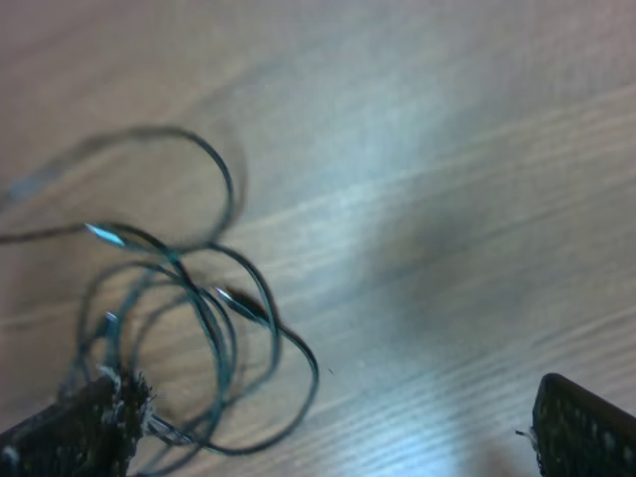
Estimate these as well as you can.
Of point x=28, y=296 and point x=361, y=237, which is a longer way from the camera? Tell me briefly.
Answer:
I'd go with point x=28, y=296.
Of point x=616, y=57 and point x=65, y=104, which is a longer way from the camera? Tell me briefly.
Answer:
I'd go with point x=65, y=104.
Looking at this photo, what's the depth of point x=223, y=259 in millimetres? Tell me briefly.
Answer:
Maybe 369 millimeters.
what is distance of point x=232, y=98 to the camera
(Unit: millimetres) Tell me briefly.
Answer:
356 millimeters from the camera.
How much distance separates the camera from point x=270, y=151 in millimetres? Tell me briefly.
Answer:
Somewhere near 354 millimeters.
